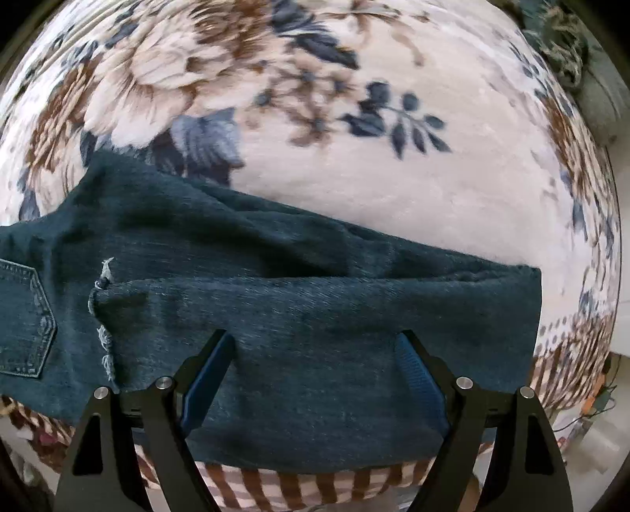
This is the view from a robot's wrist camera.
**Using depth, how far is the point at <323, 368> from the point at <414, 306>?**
56 millimetres

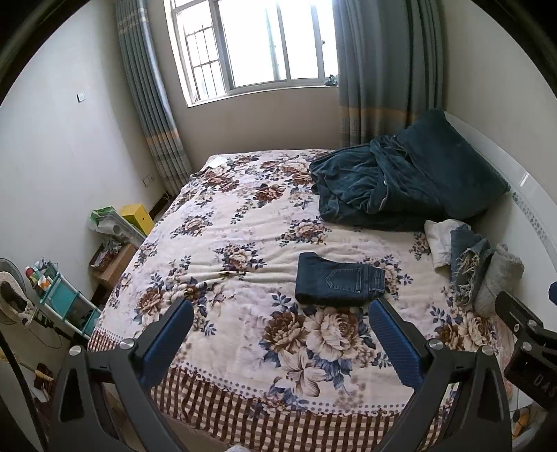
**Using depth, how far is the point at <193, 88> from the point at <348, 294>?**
2097 millimetres

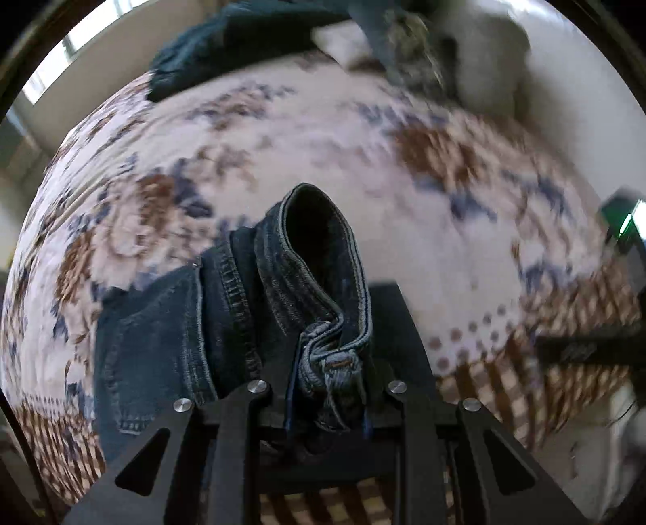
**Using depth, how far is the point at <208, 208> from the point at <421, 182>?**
244 millimetres

